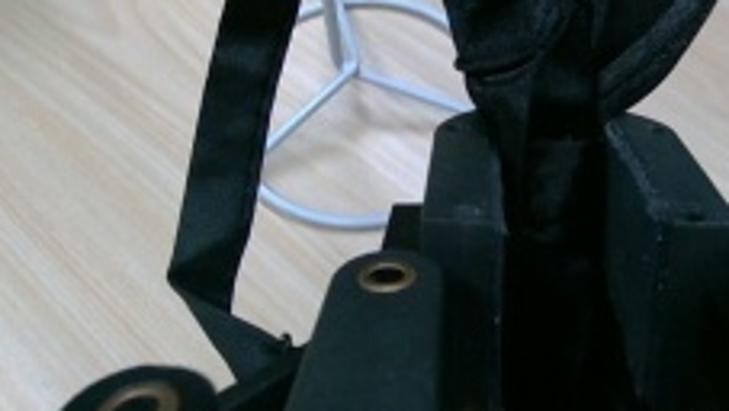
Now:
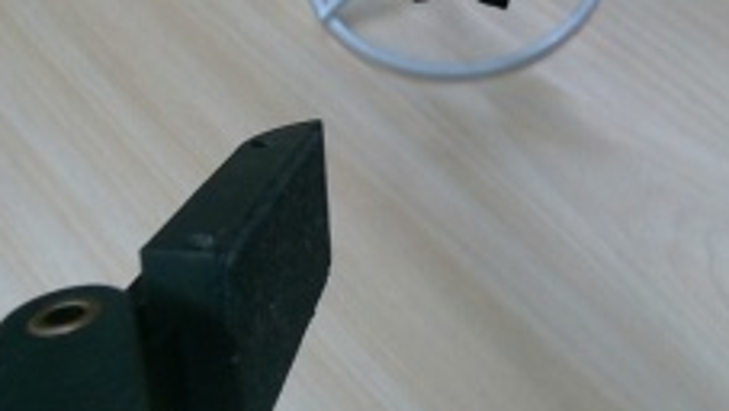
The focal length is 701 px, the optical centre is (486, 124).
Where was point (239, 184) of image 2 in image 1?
on the gripper
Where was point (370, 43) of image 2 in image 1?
[285, 197]
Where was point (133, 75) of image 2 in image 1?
[52, 229]
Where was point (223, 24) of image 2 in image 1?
[143, 178]
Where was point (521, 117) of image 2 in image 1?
hidden
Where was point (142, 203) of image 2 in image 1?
[57, 358]
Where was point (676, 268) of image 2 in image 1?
hidden
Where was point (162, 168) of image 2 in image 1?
[78, 322]
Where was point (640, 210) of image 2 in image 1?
hidden
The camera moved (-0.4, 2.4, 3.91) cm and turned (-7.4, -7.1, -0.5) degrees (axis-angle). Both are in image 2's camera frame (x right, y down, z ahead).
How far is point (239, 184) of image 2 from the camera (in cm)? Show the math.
Same point in image 1: it moves with the camera, so can't triangulate
Depth by eye: about 8.2 cm
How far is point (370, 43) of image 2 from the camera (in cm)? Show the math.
Same point in image 1: (285, 197)
Lens distortion: small
Without the rotation = (285, 197) rotated by (7.4, 7.1, 0.5) degrees = (377, 104)
Parallax in y = 104 - 43 = 61 px
Pixels from centre = 104 - 124 = -20 px
Depth = (focal length * move down - pixels from centre * move ahead) / parallax = (701 * 2.4 - (-20) * 3.91) / 61 = (1682.4 - (-78.2)) / 61 = 1760.6 / 61 = 28.9 cm
